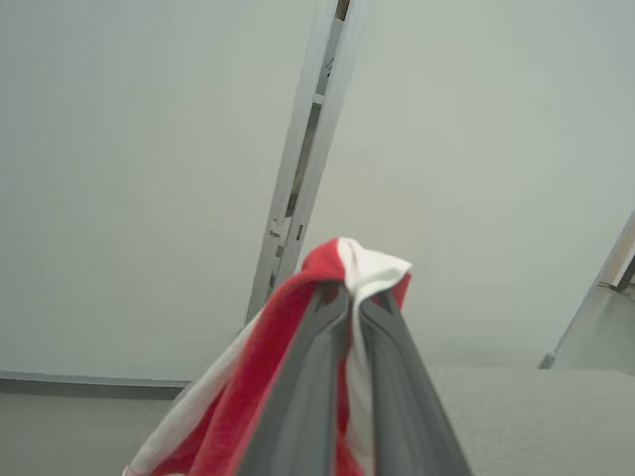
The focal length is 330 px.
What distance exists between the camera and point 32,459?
0.60 meters

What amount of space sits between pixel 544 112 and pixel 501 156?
0.13 metres

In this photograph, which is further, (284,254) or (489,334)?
(489,334)

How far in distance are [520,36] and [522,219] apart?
41.2 cm

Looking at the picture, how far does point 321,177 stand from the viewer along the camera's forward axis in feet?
2.27

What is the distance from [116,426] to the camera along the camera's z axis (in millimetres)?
712

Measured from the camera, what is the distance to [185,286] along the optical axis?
0.72 metres

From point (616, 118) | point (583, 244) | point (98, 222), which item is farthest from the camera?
point (583, 244)

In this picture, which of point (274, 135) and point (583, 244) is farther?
point (583, 244)

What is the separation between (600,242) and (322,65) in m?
0.92

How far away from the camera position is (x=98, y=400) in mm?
761

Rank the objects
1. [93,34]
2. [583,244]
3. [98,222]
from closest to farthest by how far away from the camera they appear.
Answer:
[93,34]
[98,222]
[583,244]

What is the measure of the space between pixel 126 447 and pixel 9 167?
584 mm

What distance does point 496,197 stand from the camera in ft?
2.53

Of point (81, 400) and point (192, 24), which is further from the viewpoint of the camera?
point (81, 400)

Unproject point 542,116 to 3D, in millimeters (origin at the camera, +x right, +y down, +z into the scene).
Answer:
(507, -277, 713)

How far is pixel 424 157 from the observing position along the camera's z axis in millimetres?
710

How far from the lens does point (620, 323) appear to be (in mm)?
2239

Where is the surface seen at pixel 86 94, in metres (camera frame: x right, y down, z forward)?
(-0.382, -0.238, 0.573)

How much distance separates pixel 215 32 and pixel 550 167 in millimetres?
777

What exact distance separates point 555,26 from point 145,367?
116.7cm

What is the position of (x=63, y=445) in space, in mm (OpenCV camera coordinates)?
(-517, 420, 645)

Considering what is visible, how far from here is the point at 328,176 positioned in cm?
69.3
